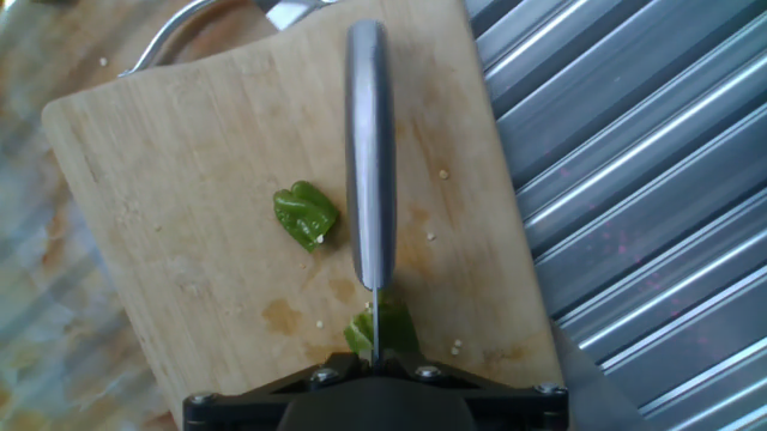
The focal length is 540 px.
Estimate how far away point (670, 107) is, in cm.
27.9
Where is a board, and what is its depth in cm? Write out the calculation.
Pixel: (182, 141)
Edge pixels: (114, 281), (508, 176)
Span in pixels = √((508 − 114)² + (281 − 176)²) = 408 px
Actual span ≈ 23.3 cm
Depth = focal length × actual span ÷ span in pixels = 540 × 23.3 ÷ 408 = 30.8 cm
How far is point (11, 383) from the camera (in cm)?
36.9
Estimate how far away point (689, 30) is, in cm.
26.9
